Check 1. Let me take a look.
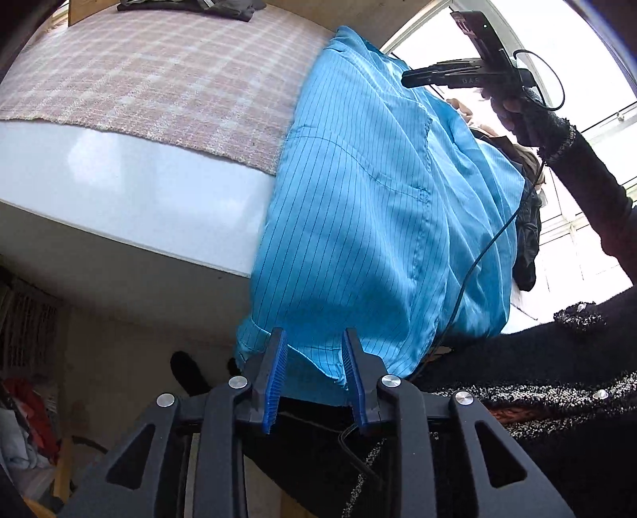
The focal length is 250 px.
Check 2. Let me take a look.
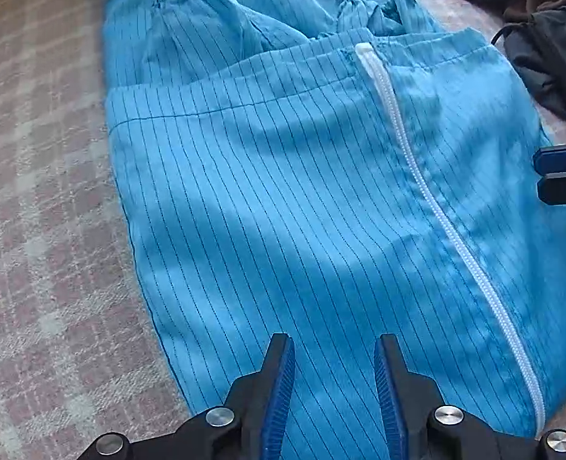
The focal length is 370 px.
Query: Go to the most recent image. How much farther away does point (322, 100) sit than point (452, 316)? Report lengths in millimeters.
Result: 27 mm.
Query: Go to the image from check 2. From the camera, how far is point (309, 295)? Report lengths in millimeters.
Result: 140 mm.
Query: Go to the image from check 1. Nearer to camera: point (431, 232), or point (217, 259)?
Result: Point (217, 259).
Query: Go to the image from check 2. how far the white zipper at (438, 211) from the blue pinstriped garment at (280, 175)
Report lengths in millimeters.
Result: 70 mm.
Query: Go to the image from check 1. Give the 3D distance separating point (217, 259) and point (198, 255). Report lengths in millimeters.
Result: 11 mm.
